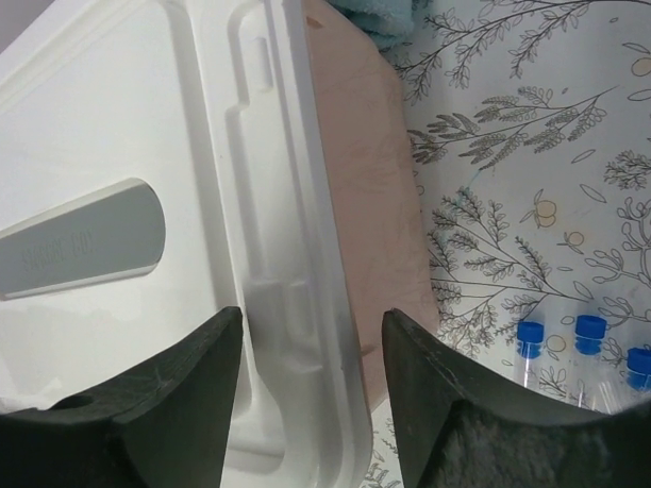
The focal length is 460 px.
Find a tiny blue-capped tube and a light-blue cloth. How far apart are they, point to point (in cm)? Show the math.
Tiny blue-capped tube: pixel (643, 358), depth ≈ 20.7 cm
Light-blue cloth: pixel (380, 23), depth ≈ 23.9 cm
Difference in the image plane ≈ 20.4 cm
Depth difference = 23.9 - 20.7 = 3.2 cm
Total distance = √(difference in the image plane² + depth difference²) = √(20.4² + 3.2²) = 20.6 cm
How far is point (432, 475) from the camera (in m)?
0.087
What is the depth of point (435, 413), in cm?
8.4
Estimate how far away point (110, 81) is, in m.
0.174
